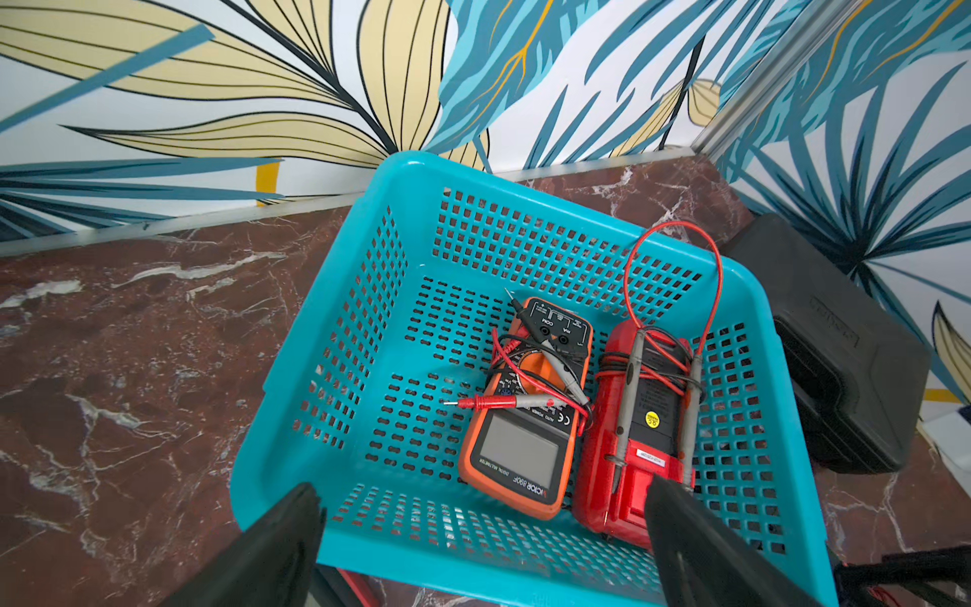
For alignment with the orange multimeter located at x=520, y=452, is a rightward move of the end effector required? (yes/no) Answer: Yes.
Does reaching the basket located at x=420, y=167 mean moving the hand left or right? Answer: Left.
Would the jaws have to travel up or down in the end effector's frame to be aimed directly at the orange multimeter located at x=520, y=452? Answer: Down.
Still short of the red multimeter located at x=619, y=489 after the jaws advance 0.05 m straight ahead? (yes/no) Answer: Yes.
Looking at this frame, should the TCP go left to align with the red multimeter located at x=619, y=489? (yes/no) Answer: No.
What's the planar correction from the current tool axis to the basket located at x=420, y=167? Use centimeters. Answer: 5.2 cm left, 5.4 cm up.
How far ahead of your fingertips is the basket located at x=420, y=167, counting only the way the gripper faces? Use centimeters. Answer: Roughly 23.3 cm.
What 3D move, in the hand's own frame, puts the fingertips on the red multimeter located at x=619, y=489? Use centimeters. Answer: 10.2 cm right, 14.5 cm down, 10.6 cm forward.
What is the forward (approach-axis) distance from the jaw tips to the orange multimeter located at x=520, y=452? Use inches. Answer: Roughly 4.7 in.
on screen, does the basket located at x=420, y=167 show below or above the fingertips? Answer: Above.
